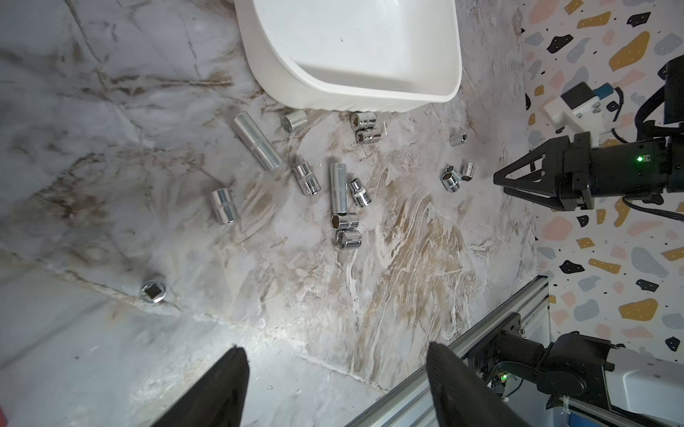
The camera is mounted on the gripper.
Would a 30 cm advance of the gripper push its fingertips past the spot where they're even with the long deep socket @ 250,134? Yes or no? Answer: Yes.
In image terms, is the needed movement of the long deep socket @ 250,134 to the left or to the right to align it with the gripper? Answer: Right.
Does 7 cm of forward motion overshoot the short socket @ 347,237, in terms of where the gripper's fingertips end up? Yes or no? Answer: No.
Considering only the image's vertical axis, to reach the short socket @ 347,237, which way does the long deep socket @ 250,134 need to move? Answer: Down.
